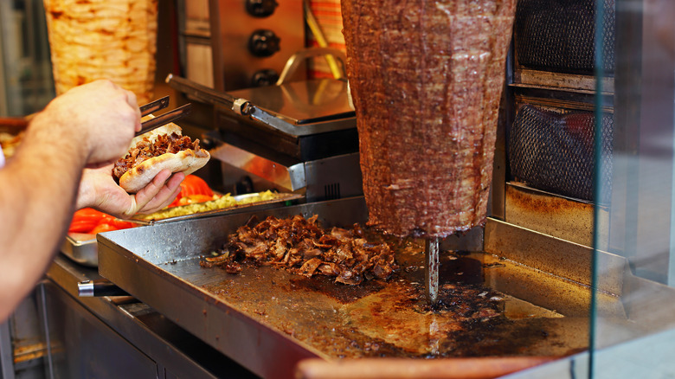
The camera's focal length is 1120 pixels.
Between the metal tray near column 90, row 245 and the flatbread near column 162, row 161, which is further from where the shot was taken? Tell me briefly.
The farther one is the metal tray.

distance from camera to the cooked meat pile on griddle near column 305, row 249? Round it. Tell me briefly.
Estimated at 1.8 metres.

Figure out the length of the cooked meat pile on griddle near column 305, row 249. Round it. Tell me briefly.
close to 0.3 metres

